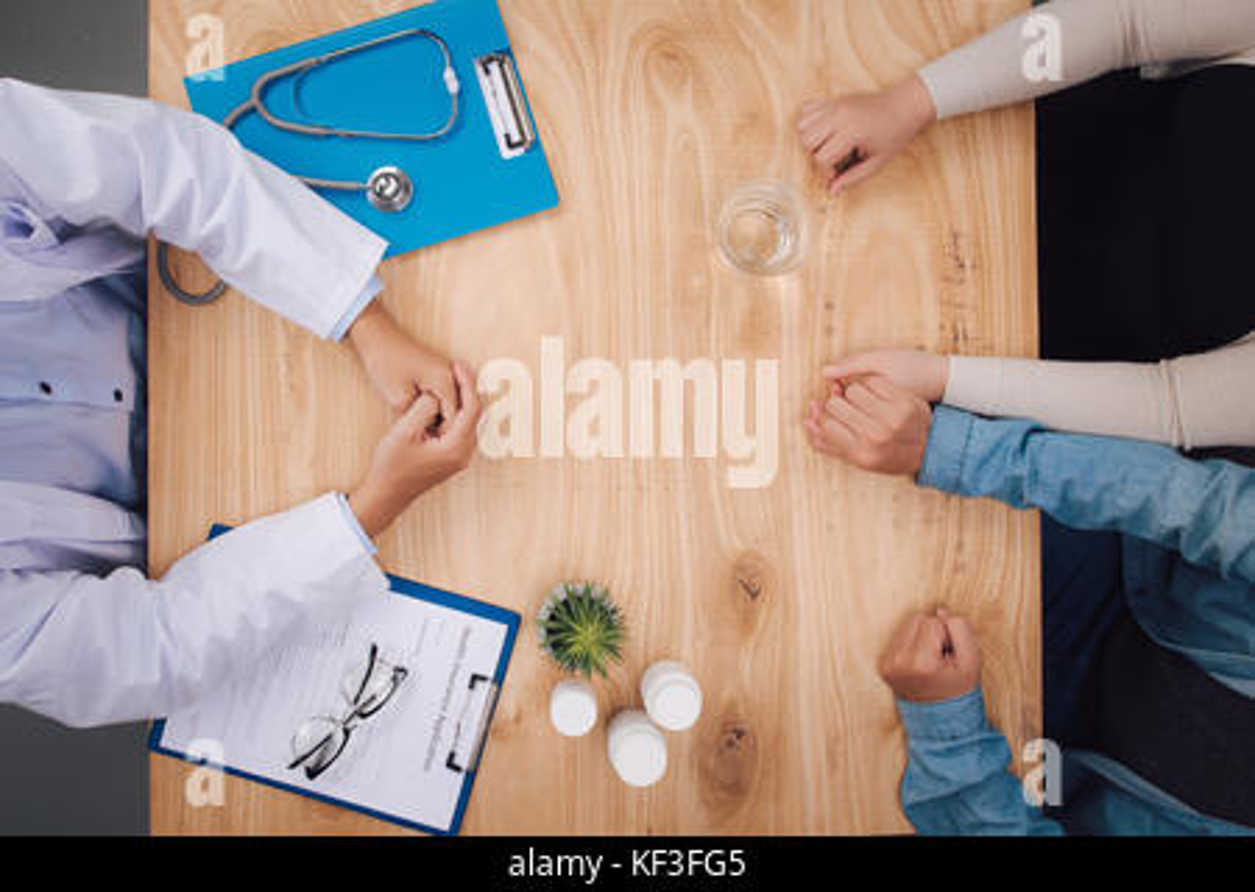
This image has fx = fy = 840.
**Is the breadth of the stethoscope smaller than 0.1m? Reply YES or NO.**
NO

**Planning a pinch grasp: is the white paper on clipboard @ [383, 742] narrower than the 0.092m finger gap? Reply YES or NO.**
NO

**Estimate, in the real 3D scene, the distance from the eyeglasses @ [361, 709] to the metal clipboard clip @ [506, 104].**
0.623m

